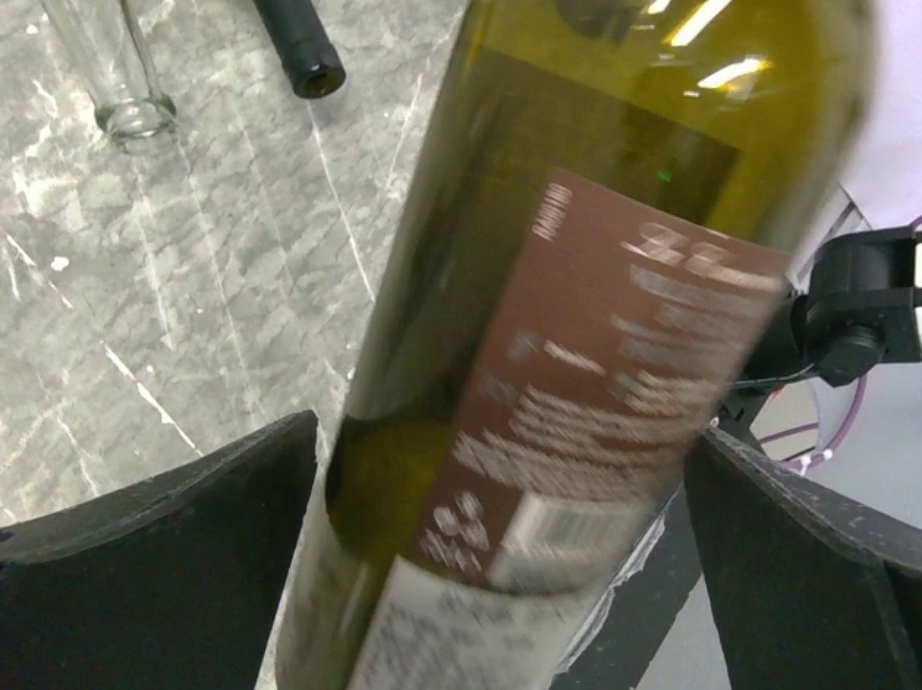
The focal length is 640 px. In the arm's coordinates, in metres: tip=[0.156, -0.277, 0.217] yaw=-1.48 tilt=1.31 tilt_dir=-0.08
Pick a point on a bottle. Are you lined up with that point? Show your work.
Bottle: pixel (644, 128)
Going straight down, the gripper lands at: (291, 517)
Gap right in the image ≈ -0.021 m (measured in the arm's xy plane; from this camera angle, the point appears right of the landing spot)
Gap up in the image ≈ 0.024 m
Image right, in the arm's axes = (cos(yaw), sin(yaw)) = (cos(-1.48), sin(-1.48)) = (0.091, -0.996)
Image up, in the arm's axes = (-sin(yaw), cos(yaw)) = (0.996, 0.091)
Move = gap right × image right + gap up × image up = -0.021 × (0.091, -0.996) + 0.024 × (0.996, 0.091) = (0.022, 0.023) m
Target = tip + move = (0.156, -0.277) + (0.022, 0.023) = (0.178, -0.254) m
Length of the move = √(0.022² + 0.023²) = 0.032 m
Lined up (within 0.02 m)? 0.032 ≥ 0.02, so no
